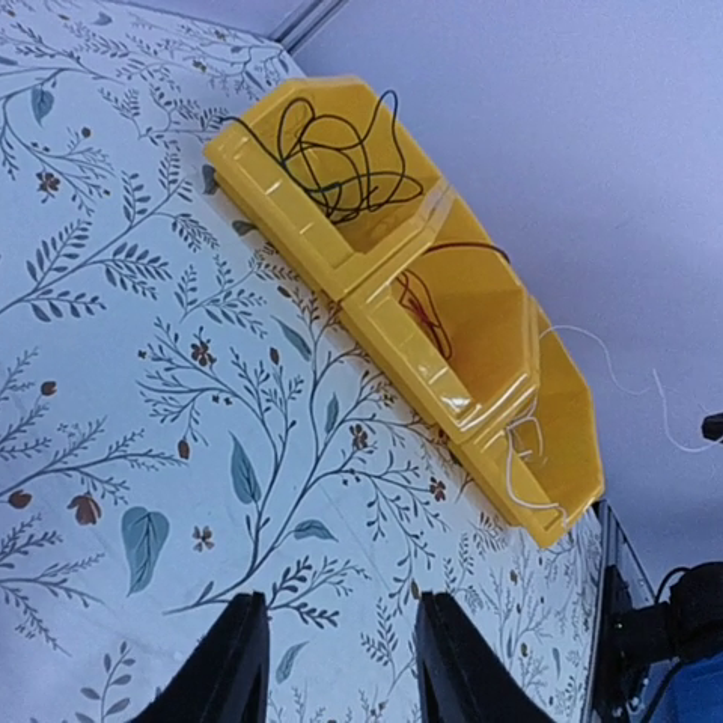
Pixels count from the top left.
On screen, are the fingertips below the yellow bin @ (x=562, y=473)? Yes.
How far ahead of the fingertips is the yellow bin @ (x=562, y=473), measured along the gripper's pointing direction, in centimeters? 24.6 centimeters more.
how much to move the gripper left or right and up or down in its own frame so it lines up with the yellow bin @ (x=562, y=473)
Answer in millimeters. You'd move 180 millimeters to the right and 167 millimeters down.
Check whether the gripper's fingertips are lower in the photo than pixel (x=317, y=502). Yes.
